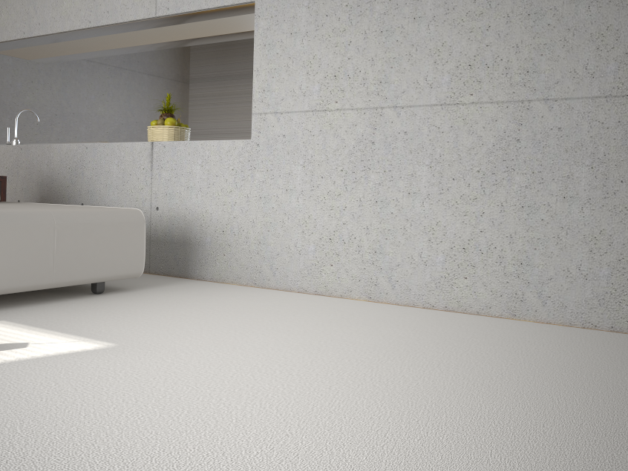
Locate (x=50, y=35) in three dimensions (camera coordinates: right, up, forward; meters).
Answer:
(-2.30, 1.74, 5.61)

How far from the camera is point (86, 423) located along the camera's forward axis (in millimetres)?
1838

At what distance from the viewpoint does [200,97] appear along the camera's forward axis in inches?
395

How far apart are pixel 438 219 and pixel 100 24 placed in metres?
3.27

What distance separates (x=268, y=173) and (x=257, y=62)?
77 cm

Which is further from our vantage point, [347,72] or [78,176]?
[78,176]

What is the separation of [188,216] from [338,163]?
51.8 inches

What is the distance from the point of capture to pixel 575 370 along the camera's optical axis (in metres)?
2.56

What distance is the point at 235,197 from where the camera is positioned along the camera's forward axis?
4577mm

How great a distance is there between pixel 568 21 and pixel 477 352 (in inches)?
71.9

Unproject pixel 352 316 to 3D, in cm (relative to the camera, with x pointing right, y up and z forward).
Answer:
(20, -43, 354)

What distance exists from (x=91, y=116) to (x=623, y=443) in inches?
318

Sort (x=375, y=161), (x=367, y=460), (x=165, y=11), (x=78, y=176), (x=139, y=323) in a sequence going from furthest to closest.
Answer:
(x=78, y=176)
(x=165, y=11)
(x=375, y=161)
(x=139, y=323)
(x=367, y=460)

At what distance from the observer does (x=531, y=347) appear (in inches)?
115

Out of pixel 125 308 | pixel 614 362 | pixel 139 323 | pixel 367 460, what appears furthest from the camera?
pixel 125 308

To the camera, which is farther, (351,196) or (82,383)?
(351,196)

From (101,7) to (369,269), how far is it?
3147 millimetres

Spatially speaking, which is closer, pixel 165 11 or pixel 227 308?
pixel 227 308

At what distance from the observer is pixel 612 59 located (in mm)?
3282

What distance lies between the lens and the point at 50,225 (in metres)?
3.57

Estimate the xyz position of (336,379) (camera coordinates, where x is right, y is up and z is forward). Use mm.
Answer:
(80, -505, 2340)

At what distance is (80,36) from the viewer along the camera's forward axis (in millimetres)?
5627

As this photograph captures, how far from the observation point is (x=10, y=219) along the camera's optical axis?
3379 mm
